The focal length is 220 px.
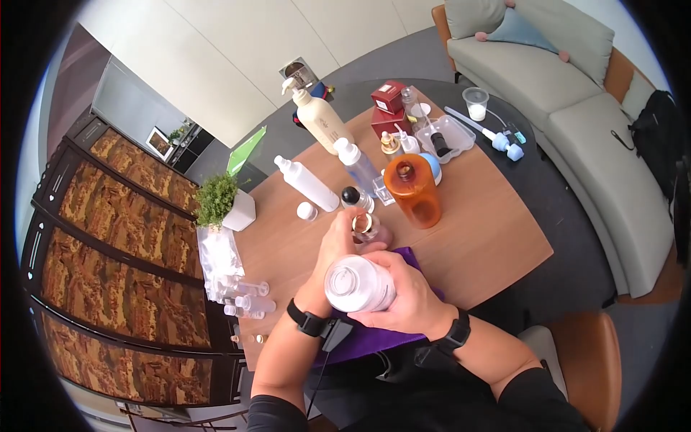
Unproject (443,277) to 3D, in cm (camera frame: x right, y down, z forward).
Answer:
(14.8, 10.8, 33.8)

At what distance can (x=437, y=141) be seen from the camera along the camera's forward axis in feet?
1.36

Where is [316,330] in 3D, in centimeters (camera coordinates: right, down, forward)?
(-5.8, 18.0, 30.2)

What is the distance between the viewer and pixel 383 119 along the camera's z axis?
482 millimetres

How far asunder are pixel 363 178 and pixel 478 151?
0.25 meters

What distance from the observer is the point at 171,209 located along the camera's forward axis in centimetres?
116.7

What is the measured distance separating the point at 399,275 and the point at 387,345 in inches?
7.02

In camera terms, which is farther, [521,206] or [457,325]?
[521,206]

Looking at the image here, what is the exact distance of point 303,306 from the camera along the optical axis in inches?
12.16

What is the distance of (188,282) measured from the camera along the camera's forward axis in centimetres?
109.0

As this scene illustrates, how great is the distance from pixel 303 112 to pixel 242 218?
377 mm

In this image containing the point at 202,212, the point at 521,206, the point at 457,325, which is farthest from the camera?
the point at 202,212

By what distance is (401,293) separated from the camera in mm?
250

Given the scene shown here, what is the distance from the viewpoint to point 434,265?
1.157 ft

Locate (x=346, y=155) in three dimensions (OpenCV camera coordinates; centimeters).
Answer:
(-1.3, -9.5, 36.0)

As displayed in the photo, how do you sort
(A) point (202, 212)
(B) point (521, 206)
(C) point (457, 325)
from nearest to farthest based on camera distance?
1. (C) point (457, 325)
2. (B) point (521, 206)
3. (A) point (202, 212)

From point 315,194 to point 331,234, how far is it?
13.7 centimetres

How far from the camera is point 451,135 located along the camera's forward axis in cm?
41.5

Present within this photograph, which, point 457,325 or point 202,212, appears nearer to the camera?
point 457,325

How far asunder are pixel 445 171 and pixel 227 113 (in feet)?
8.40

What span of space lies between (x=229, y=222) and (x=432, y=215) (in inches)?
22.94

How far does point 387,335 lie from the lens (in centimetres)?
32.9
